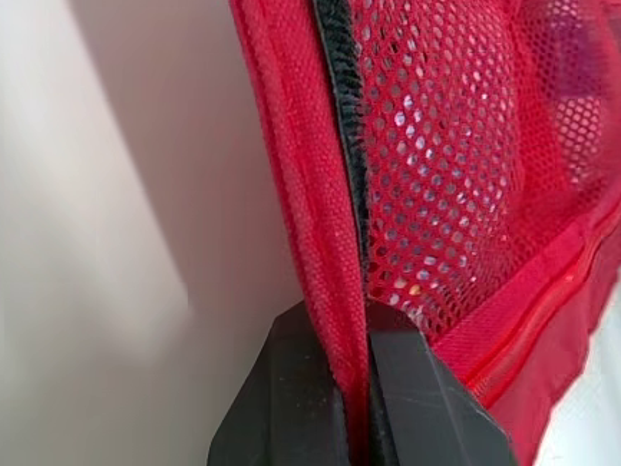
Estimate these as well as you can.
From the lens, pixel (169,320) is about 81 mm away.
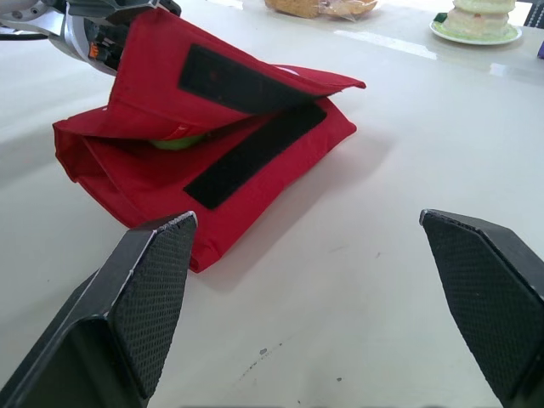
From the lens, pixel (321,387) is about 142 mm away.
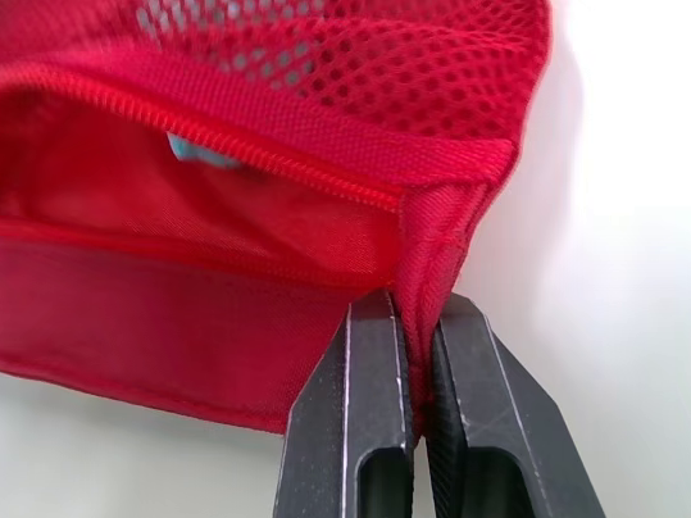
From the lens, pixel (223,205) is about 115 mm away.
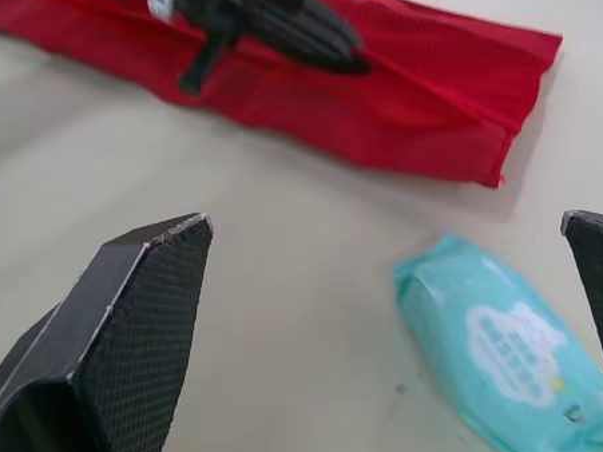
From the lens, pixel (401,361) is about 201 mm away.
